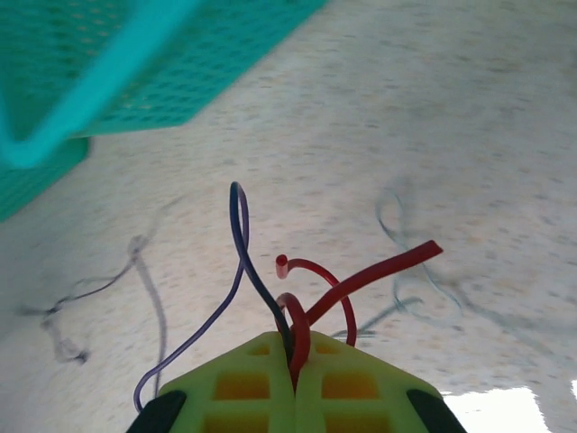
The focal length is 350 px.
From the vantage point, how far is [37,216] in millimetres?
356

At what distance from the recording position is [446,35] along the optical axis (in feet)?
0.573

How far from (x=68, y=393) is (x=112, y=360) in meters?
0.080

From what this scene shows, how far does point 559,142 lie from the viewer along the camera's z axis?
154 millimetres

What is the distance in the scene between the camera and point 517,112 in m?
0.161

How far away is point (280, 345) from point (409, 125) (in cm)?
14.4

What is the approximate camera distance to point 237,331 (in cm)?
23.9

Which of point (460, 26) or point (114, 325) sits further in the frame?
point (114, 325)

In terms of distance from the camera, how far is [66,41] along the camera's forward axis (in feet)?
0.744

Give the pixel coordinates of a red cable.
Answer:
(377, 271)

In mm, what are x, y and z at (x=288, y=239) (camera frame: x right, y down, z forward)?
(-1, 12, 219)

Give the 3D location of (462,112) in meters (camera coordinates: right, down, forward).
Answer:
(0.085, -0.053, 0.172)

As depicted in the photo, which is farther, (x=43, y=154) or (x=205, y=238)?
(x=205, y=238)

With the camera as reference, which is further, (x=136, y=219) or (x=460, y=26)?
(x=136, y=219)

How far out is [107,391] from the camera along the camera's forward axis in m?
0.307

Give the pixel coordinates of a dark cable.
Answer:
(240, 234)

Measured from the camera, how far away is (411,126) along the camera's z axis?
0.184 metres

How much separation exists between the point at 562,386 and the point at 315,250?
0.131 meters

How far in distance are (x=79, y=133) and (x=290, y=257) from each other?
130mm
